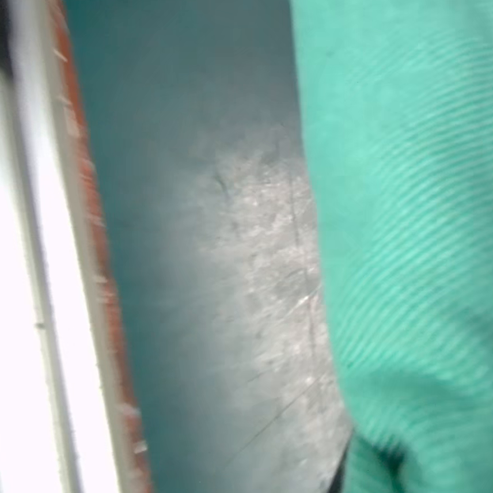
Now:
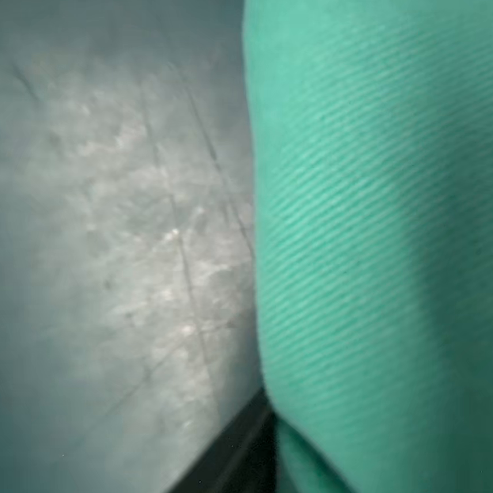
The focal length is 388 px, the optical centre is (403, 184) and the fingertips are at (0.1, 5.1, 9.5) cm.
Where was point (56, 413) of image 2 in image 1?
[217, 433]
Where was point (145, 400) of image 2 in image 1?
[275, 435]
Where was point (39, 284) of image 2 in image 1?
[216, 330]
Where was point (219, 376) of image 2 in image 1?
[329, 425]
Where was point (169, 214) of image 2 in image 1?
[303, 284]
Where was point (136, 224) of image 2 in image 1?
[280, 290]
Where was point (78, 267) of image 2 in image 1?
[241, 320]
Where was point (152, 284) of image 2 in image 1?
[287, 338]
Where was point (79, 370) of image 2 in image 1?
[234, 401]
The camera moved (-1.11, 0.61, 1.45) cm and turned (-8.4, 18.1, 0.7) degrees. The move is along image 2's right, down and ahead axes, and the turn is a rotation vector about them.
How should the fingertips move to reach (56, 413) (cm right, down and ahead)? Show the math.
In image 1: (217, 433)
Lens distortion: small
With the camera's turn undone = (217, 433) rotated by (8.4, -18.1, -0.7) degrees = (64, 407)
Disparity in x = 64 − 56 = 8 px, too small to triangulate
Depth ≈ 9.3 cm
Right of the camera ≈ -8.3 cm
Down from the camera ≈ 5.1 cm
From the fingertips = (right, down, depth) − fingertips = (-8.3, 5.1, 9.3) − (0.1, 5.1, 9.5) = (-8.4, 0.0, -0.2) cm
Between the fingers? no
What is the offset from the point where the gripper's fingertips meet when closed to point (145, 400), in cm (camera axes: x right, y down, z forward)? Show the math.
In image 1: (275, 435)
Lens distortion: small
With the camera's turn undone = (275, 435) rotated by (8.4, -18.1, -0.7) degrees = (140, 396)
Disparity in x = 140 − 145 = -5 px, too small to triangulate
Depth ≈ 9.6 cm
Right of the camera ≈ -6.4 cm
Down from the camera ≈ 5.0 cm
From the fingertips = (right, down, depth) − fingertips = (-6.4, 5.0, 9.6) − (0.1, 5.1, 9.5) = (-6.5, -0.1, 0.1) cm
Between the fingers? no
